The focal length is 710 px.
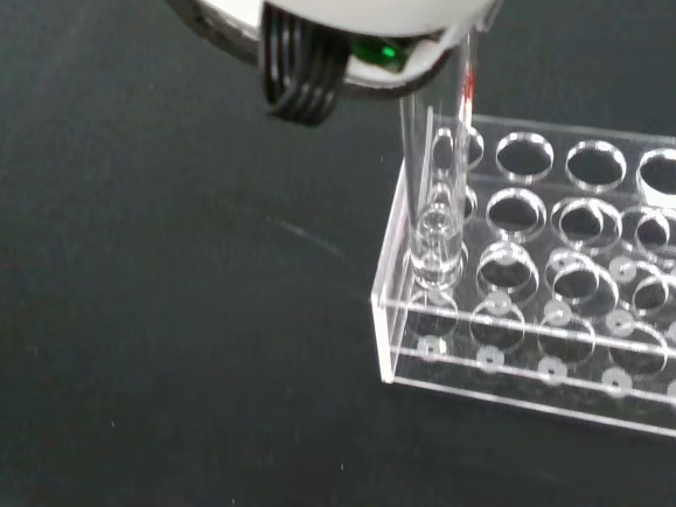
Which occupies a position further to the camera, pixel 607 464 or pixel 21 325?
pixel 21 325

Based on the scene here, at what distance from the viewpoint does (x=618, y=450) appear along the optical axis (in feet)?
0.874

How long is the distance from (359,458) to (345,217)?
0.362 feet

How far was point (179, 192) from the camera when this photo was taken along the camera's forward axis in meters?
0.346

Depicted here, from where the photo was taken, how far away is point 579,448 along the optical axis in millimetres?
268

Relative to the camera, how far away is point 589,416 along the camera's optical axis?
0.273 meters

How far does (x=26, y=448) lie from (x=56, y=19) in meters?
0.251

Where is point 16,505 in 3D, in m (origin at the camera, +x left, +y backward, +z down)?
(0.122, -0.278, 0.096)

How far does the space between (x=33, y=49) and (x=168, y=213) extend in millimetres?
146

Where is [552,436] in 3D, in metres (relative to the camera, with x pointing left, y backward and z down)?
(-0.081, -0.271, 0.069)

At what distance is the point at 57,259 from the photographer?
333mm

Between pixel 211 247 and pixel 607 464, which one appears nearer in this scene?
pixel 607 464

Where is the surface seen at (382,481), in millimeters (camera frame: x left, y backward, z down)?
(-17, -269, 86)

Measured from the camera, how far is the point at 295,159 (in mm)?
350

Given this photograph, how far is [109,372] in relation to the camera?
0.302 metres

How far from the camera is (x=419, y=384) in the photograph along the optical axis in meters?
0.286

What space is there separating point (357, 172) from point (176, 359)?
0.121m

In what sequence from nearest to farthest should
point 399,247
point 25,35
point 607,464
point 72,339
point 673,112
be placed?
point 399,247 → point 607,464 → point 72,339 → point 673,112 → point 25,35

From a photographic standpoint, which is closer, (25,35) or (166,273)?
(166,273)

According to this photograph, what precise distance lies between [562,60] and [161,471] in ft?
0.898

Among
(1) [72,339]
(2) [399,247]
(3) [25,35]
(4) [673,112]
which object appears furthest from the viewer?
(3) [25,35]

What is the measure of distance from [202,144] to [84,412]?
0.141 m

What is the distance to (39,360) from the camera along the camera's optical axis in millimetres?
308
